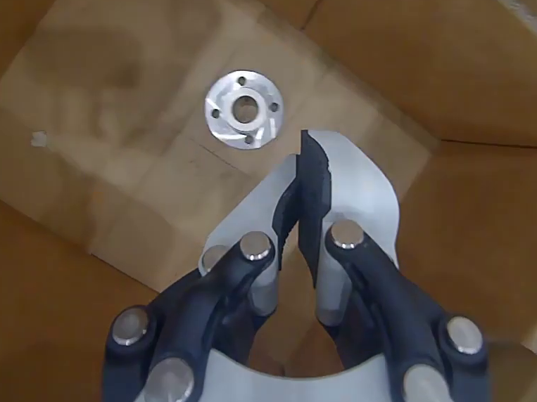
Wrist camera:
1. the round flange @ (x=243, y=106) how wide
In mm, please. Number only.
55
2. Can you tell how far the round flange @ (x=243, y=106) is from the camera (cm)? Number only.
24
